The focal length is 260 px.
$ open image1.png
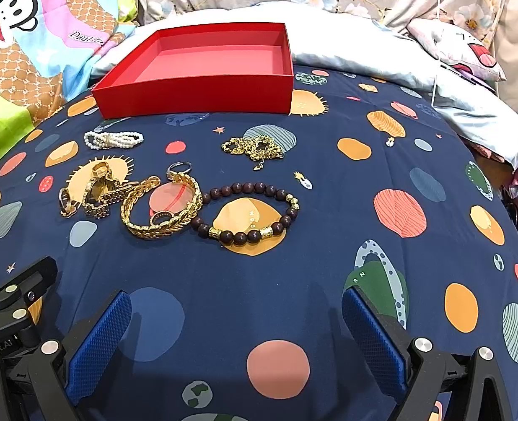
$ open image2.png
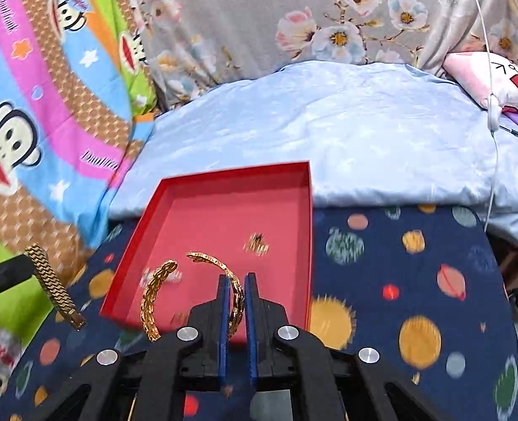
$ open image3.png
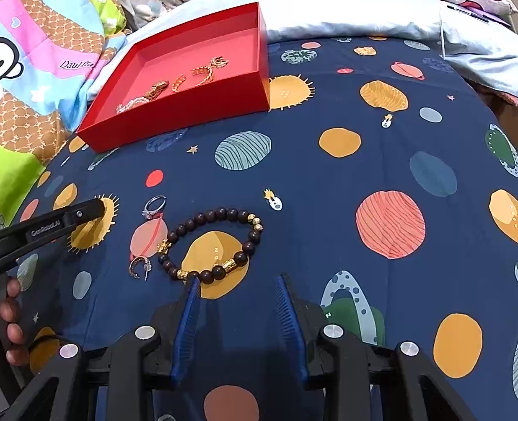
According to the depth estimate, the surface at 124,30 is 0.77 m from the camera.
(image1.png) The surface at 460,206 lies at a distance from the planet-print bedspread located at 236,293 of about 0.21 m.
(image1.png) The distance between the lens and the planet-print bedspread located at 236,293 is 0.13 m.
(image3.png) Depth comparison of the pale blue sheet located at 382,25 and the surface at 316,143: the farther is the pale blue sheet located at 382,25.
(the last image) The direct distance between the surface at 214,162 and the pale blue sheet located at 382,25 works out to 0.38 m.
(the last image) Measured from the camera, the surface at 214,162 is 0.22 m away.
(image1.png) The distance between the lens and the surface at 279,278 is 0.14 m.
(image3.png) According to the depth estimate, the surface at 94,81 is 0.47 m from the camera.
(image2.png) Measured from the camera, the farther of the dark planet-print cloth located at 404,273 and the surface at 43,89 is the surface at 43,89.
